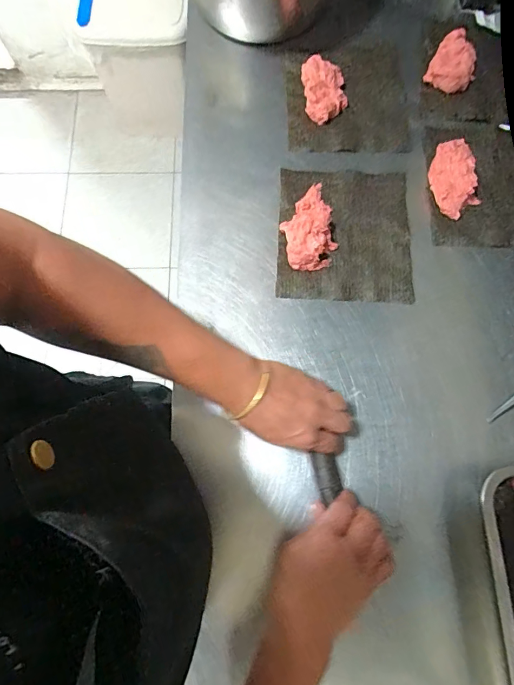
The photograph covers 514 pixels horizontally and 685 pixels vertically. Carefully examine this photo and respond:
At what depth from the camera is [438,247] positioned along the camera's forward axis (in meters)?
0.569

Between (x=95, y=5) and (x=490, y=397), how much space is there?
1.473 metres

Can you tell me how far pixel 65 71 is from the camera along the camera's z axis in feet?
5.021

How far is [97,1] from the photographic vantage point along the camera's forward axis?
119.9cm

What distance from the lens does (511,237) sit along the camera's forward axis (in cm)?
57.2

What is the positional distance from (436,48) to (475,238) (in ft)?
1.077

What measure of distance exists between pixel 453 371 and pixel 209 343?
0.316 meters

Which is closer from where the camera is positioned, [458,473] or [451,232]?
[458,473]

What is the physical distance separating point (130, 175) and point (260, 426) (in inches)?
56.82

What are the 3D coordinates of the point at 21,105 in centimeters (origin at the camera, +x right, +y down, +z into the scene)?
(-94.3, -94.7, 164.8)

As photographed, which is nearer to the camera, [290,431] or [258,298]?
[290,431]

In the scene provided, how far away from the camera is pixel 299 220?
21.69 inches

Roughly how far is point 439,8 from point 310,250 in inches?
21.66

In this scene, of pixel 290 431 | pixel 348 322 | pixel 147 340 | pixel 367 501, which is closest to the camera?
pixel 147 340

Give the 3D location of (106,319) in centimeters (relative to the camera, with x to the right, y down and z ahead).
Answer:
(-12.4, -1.9, 33.9)

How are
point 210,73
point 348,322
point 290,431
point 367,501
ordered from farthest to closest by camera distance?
point 210,73, point 348,322, point 367,501, point 290,431

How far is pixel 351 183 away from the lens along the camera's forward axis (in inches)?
23.54

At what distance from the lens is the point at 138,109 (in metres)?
1.453

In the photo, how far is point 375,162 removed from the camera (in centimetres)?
60.4

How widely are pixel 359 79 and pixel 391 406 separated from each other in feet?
1.685

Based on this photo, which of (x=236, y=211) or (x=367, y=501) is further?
(x=236, y=211)

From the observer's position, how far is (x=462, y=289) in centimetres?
54.9

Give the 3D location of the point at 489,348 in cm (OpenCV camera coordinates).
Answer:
(29.4, 0.8, 52.1)
